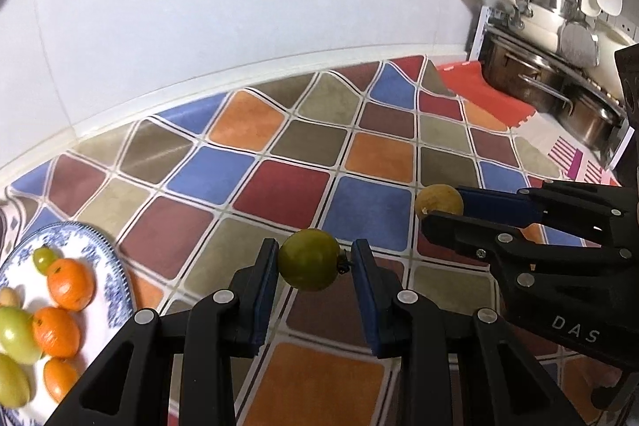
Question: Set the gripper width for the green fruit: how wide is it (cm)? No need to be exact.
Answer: It measures about 3 centimetres.

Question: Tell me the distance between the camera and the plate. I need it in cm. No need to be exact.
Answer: That's 15 centimetres.

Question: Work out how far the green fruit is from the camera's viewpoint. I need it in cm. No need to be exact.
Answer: 11 centimetres from the camera.

